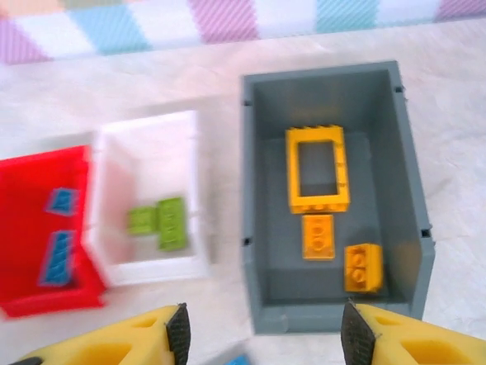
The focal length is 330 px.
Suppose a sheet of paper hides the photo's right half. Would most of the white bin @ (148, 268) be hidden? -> no
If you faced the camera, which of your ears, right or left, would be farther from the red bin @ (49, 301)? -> left
